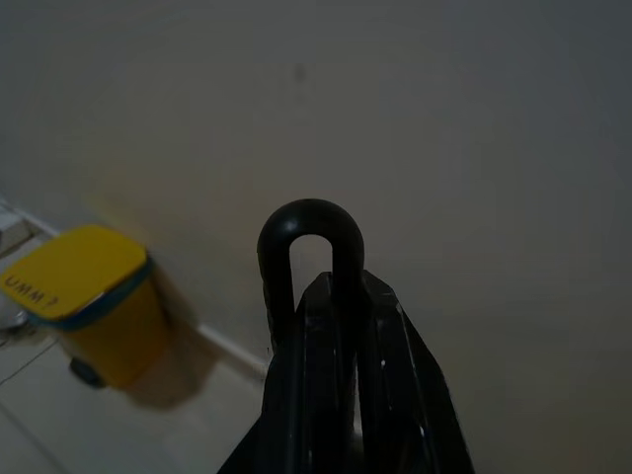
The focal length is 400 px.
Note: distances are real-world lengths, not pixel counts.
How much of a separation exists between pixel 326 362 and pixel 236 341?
85.3cm

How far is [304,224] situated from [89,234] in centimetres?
90.8

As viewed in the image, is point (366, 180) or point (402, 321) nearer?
point (402, 321)

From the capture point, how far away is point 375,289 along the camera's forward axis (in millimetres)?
91

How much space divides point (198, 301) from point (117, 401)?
267mm

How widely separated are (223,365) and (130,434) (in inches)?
8.67

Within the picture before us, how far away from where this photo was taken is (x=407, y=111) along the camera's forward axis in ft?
1.101

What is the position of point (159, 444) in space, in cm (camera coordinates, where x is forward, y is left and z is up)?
(79.5, 32.0, -41.6)

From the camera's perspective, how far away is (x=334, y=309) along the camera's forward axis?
0.278 feet

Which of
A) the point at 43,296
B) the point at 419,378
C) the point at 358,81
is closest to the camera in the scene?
the point at 419,378

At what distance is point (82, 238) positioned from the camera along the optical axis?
33.08 inches

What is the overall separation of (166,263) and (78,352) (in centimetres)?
23.5

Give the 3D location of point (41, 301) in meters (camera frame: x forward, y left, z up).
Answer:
(0.724, 0.506, -0.119)

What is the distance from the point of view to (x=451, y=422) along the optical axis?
0.065 metres

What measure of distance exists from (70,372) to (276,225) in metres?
1.008

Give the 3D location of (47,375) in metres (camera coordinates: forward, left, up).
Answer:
(0.879, 0.601, -0.308)

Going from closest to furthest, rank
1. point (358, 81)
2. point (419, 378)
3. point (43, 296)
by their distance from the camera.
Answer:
point (419, 378)
point (358, 81)
point (43, 296)

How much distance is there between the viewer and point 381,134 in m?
0.363

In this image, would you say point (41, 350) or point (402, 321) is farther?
point (41, 350)

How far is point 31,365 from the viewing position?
89.4cm

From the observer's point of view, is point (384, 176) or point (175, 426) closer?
point (384, 176)

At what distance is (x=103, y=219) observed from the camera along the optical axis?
2.991ft

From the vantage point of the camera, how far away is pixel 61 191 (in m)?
0.950
